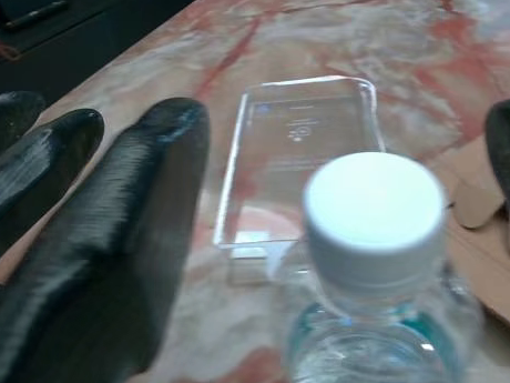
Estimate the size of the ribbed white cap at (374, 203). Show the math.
Actual span ≈ 2.8 cm
Opposite edges: (374, 153), (374, 295)
Span in pixels = 295 − 153 = 142 px
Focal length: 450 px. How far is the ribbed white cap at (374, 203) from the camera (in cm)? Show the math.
Distance from the camera = focal length × actual span ÷ span in pixels = 450 × 2.8 ÷ 142 = 8.9 cm
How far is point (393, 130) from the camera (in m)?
0.322
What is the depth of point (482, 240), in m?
0.220
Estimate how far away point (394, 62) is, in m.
0.408
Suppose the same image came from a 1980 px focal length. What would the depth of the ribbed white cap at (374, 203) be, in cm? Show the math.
Distance from the camera = focal length × actual span ÷ span in pixels = 1980 × 2.8 ÷ 142 = 39.0 cm
